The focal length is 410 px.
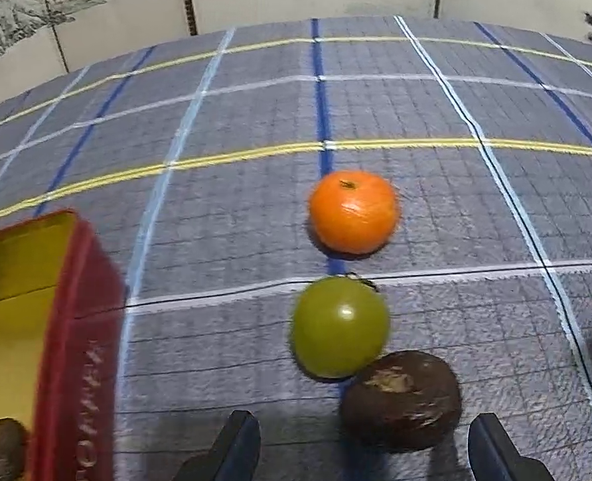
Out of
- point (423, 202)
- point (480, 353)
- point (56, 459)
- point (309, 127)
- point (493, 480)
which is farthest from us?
point (309, 127)

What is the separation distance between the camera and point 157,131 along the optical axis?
299mm

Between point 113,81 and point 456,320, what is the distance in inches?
17.14

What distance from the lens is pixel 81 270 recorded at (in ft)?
0.483

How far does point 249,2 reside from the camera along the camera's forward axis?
722mm

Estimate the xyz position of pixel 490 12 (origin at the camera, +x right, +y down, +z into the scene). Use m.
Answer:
(0.369, -0.495, 0.680)

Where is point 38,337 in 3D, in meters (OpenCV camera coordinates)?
(-0.138, 0.043, 0.179)

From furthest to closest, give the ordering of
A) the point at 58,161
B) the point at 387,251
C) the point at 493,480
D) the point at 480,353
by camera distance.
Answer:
1. the point at 58,161
2. the point at 387,251
3. the point at 480,353
4. the point at 493,480

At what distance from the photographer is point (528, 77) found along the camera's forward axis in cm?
32.7

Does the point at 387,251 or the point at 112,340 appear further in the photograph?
the point at 387,251

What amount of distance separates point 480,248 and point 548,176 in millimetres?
90

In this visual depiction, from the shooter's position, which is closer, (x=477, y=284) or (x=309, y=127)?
(x=477, y=284)

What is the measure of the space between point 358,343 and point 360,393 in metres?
0.016

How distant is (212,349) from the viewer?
0.163m

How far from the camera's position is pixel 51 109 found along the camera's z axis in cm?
39.9

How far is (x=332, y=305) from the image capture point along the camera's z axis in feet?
0.432

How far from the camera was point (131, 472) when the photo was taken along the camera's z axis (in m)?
0.130

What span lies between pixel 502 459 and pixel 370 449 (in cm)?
6.0

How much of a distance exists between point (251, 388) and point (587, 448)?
0.444 ft

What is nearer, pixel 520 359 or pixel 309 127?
pixel 520 359

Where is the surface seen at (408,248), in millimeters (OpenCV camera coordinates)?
(53, 3, 189)

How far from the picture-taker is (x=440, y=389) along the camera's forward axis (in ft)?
0.373

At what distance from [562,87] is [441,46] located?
0.434ft
